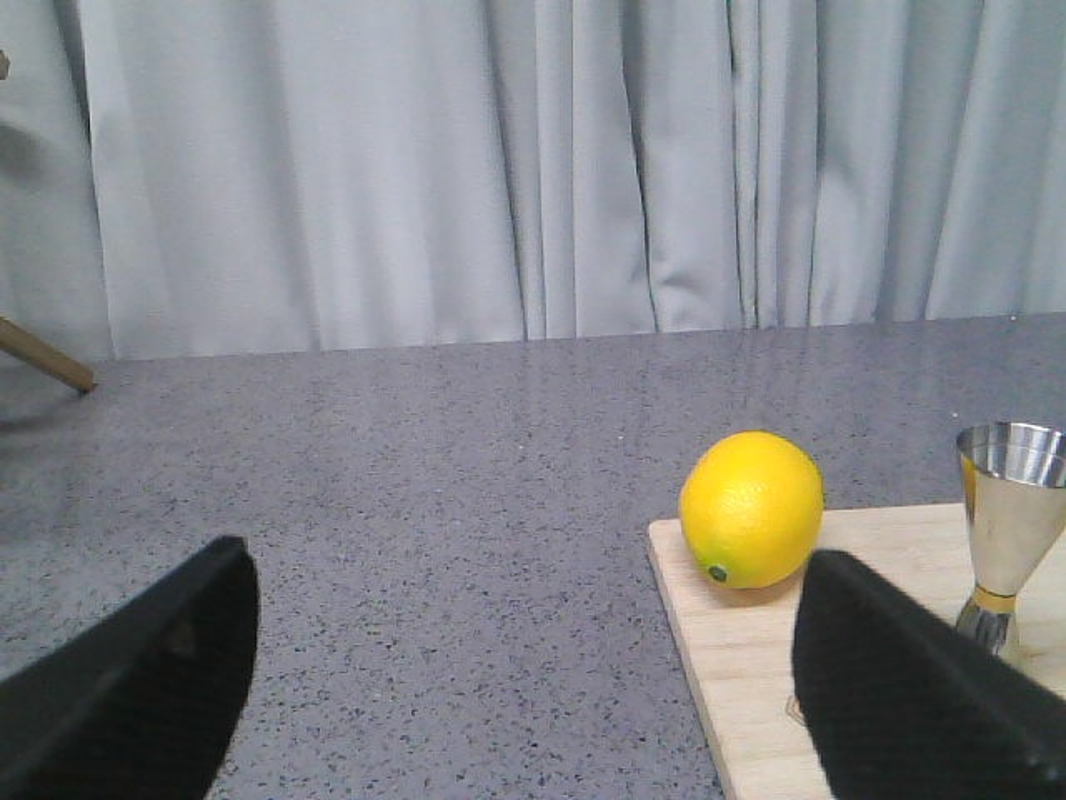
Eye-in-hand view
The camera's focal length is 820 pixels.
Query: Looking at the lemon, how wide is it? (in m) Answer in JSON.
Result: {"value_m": 0.068}
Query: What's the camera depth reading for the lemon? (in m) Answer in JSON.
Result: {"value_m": 0.380}
